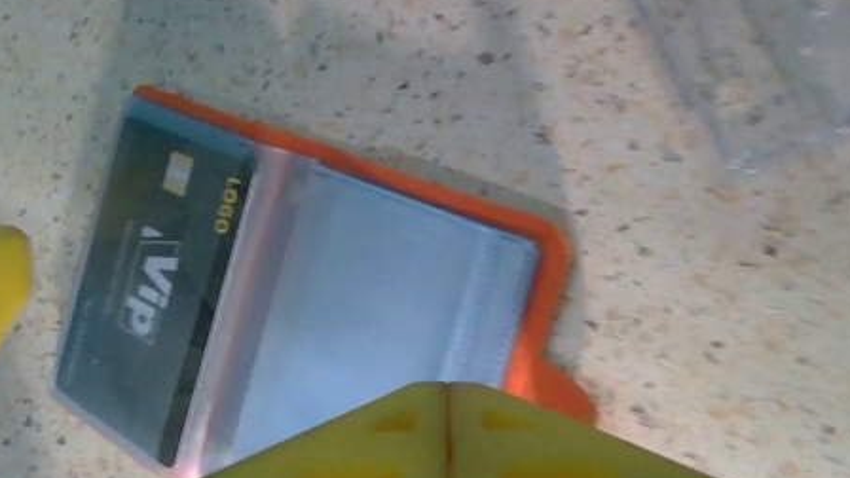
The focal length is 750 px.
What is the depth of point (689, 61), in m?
0.161
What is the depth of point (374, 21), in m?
0.197
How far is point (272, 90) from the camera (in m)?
0.209
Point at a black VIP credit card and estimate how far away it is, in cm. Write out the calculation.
Pixel: (181, 175)
Endpoints: (110, 429), (195, 120)
Size in the image = √((195 − 110)² + (429 − 120)²) = 320 px
True size ≈ 9.1 cm
Distance from the camera = focal length × true size ÷ size in the image = 750 × 9.1 ÷ 320 = 21.3 cm
